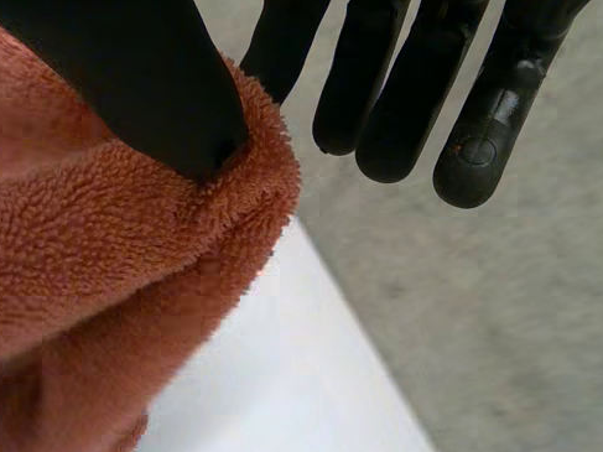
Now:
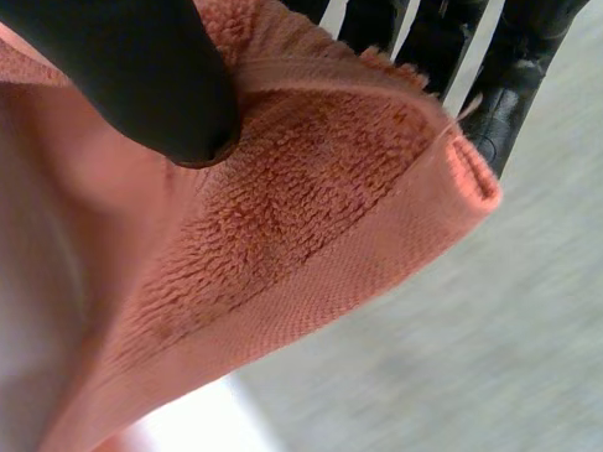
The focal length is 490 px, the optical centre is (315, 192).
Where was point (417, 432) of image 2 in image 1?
[546, 437]
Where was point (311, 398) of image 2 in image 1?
[456, 398]
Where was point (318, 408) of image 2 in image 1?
[462, 406]
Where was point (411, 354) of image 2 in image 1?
[543, 374]
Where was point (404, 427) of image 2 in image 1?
[534, 431]
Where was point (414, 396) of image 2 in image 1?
[544, 408]
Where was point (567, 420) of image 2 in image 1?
out of view
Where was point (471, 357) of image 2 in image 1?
[596, 382]
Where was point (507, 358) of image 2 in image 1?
out of view
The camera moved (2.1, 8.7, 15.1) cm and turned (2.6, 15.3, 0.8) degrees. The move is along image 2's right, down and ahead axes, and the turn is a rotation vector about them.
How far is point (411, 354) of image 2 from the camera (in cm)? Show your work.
Same point in image 1: (543, 374)
Lens distortion: small
Corrected for the turn = (543, 374) rotated by (-2.6, -15.3, -0.8) degrees = (403, 382)
Disparity in y = 382 − 354 = 28 px
Pixels from centre = 382 − 192 = 190 px
Depth = (focal length × move down − pixels from centre × move ahead) / disparity = (490 × 8.7 − 190 × 15.1) / 28 = (4263 − 2869) / 28 = 1394 / 28 = 49.8 cm
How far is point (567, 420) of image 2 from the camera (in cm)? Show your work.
Same point in image 1: out of view, so can't triangulate
Estimated depth ≈ 45.6 cm
